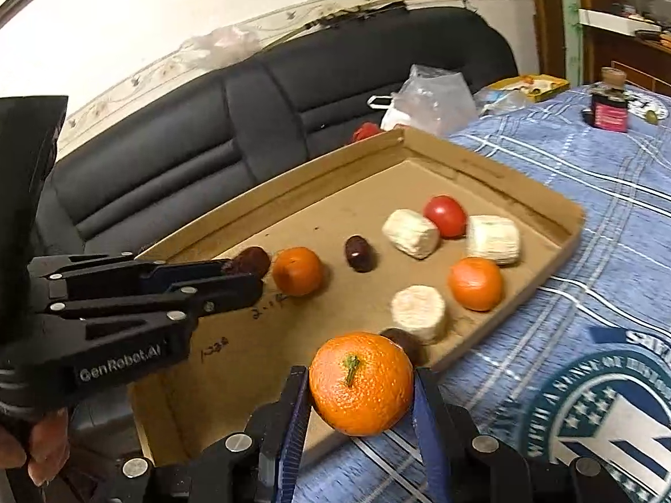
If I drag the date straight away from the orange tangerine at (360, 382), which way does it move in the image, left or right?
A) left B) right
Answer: A
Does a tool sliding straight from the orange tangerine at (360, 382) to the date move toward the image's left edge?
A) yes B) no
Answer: A
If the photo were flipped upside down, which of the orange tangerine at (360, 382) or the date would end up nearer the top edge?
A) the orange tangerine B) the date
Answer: A
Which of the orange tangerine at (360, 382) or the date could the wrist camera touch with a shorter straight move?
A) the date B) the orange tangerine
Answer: B
